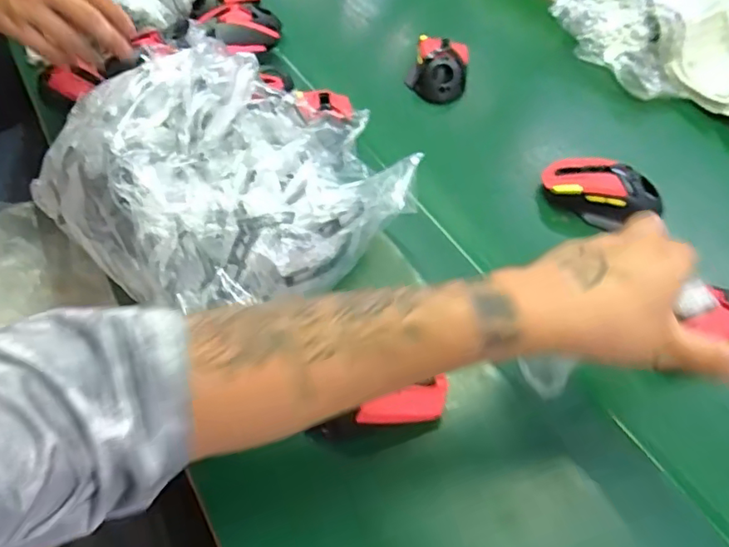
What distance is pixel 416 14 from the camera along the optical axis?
1.028 meters

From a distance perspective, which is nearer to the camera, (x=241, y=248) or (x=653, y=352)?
(x=653, y=352)

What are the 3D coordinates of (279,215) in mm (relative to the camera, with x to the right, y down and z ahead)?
(-63, -43, 409)

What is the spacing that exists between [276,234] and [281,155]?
99mm

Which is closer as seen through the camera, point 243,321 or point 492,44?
point 243,321

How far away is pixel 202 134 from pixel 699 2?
584mm

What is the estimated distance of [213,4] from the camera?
29.43 inches

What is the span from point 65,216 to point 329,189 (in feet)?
0.762

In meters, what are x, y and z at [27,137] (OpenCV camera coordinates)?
(-0.461, -0.186, 0.760)

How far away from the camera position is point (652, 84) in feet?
2.080

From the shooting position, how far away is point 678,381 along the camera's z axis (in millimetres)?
470

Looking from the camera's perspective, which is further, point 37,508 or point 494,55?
point 494,55

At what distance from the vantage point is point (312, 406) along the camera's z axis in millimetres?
320

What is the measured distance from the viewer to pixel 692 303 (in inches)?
13.77

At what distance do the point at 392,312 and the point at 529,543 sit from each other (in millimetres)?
229

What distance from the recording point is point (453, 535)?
0.424 m

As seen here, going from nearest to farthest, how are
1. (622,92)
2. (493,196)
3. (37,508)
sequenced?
(37,508) → (622,92) → (493,196)

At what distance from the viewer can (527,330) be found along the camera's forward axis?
0.313 m

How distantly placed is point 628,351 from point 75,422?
29.8 cm

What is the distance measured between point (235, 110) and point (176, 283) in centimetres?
17.3

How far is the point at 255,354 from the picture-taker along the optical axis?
31.0 cm

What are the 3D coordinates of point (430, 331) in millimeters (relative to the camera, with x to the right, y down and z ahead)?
(37, 32, 311)

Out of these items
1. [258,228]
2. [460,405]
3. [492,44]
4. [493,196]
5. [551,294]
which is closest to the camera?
[551,294]
